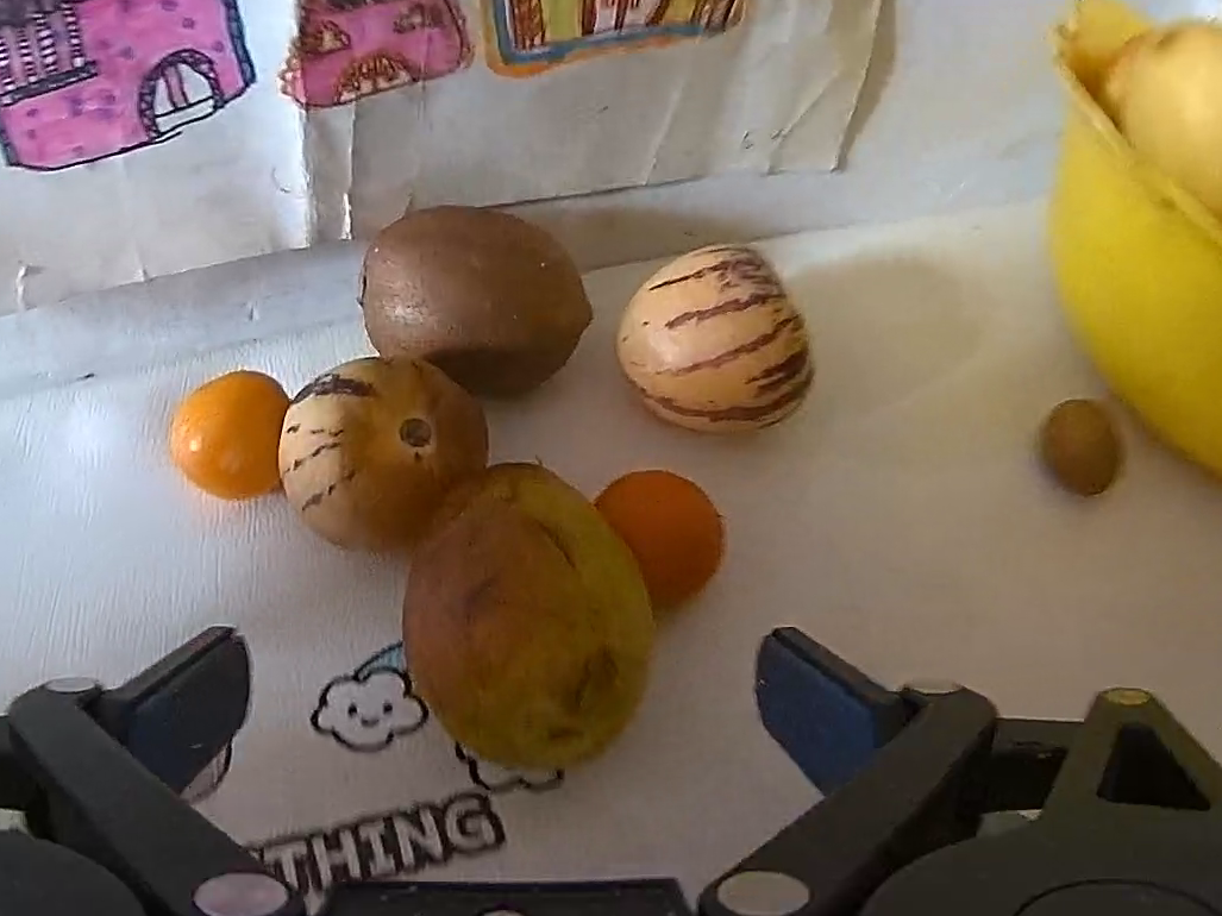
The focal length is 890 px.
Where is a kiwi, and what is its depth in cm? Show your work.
Position in the image: (477, 300)
Edges: (368, 250), (579, 341)
Apparent span = √((579 - 368)² + (341 - 250)²) = 230 px
Real span ≈ 6.4 cm
Distance from the camera = focal length · real span / apparent span = 890 · 6.4 / 230 = 24.8 cm
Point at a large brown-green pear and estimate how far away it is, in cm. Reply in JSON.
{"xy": [527, 619], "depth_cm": 15.9}
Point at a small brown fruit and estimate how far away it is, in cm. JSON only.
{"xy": [1081, 446], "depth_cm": 22.7}
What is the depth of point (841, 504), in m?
0.234
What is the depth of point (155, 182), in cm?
22.3
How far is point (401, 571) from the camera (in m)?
0.221
